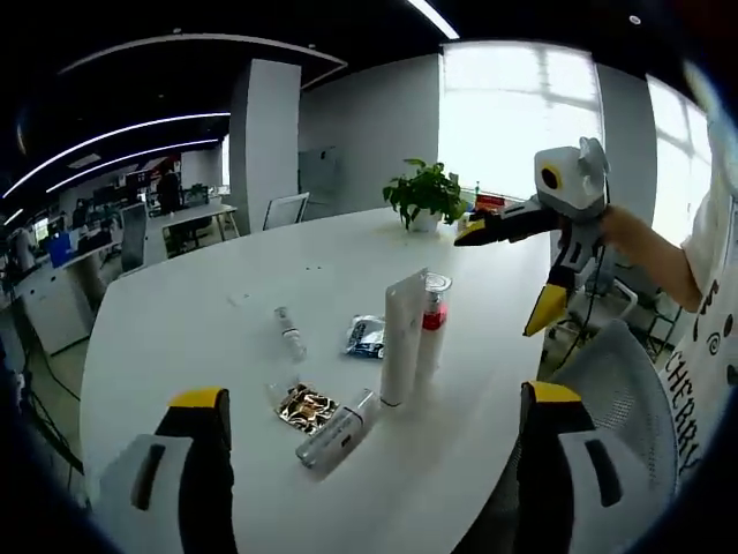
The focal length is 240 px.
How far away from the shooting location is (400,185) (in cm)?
102.4

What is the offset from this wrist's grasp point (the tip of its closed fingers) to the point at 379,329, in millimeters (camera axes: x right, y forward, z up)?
(13, 304, -43)

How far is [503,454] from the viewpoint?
0.200m

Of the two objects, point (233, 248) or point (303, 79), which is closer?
point (233, 248)

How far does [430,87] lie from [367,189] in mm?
1556

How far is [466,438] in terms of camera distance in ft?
0.759

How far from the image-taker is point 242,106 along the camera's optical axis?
2027 millimetres

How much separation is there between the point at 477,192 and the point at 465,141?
0.998m

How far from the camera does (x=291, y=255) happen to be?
787mm

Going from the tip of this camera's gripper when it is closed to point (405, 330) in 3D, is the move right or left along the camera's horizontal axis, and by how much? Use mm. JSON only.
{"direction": "right", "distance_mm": 29}

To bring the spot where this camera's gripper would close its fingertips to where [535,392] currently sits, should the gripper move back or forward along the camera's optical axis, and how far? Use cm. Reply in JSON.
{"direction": "back", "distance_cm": 4.7}

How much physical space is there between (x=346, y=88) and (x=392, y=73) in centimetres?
76.7

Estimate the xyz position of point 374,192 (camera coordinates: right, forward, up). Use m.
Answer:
(-0.001, 2.980, 1.072)

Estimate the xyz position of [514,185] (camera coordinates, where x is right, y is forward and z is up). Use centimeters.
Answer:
(138.9, 200.3, 90.2)

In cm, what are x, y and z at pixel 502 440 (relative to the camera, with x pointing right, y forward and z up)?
(15.7, 21.9, -20.0)

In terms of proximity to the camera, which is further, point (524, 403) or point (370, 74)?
point (370, 74)

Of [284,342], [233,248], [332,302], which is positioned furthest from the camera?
[233,248]

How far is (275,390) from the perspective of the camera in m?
0.293

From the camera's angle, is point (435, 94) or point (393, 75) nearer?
point (435, 94)

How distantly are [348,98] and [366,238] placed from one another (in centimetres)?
289.3

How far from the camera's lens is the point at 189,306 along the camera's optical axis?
0.465 metres

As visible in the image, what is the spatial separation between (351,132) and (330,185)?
81.9 cm

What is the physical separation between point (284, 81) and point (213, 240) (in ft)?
7.751

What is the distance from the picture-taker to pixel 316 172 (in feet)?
10.928

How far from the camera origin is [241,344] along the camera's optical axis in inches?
14.69

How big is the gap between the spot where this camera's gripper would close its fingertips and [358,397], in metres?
0.172

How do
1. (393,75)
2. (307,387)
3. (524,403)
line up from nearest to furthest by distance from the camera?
(524,403), (307,387), (393,75)
